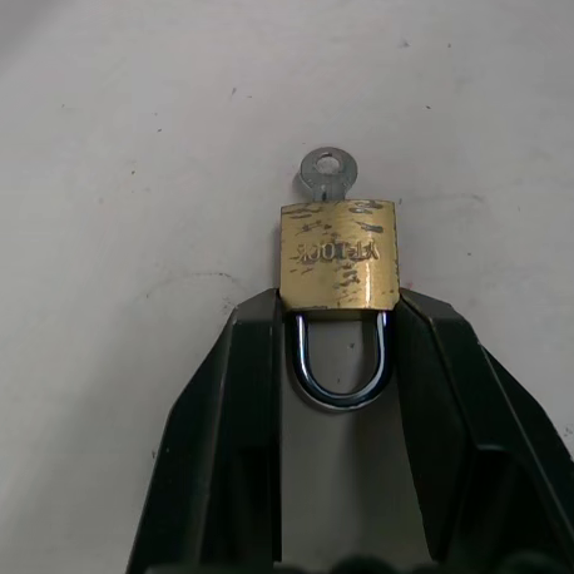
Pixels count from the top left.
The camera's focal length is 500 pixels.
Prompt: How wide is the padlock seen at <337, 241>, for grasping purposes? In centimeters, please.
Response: Approx. 2 cm

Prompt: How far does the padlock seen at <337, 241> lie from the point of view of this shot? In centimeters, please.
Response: Approx. 9 cm

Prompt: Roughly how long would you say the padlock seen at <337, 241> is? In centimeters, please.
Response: Approx. 5 cm

